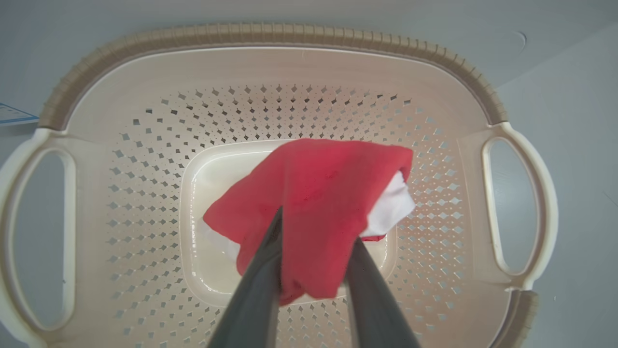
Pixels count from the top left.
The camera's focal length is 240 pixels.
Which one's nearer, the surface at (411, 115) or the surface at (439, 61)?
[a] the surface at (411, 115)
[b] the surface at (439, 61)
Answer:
[b] the surface at (439, 61)
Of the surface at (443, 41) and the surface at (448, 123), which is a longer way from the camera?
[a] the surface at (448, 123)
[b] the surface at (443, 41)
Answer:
[b] the surface at (443, 41)
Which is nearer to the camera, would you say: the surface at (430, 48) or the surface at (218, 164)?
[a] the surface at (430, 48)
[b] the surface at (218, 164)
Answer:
[a] the surface at (430, 48)
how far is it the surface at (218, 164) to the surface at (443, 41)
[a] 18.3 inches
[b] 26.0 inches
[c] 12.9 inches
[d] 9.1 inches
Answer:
[d] 9.1 inches
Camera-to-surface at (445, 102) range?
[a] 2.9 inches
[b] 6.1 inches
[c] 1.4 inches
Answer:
[b] 6.1 inches
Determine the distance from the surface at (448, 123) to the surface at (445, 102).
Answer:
0.6 inches
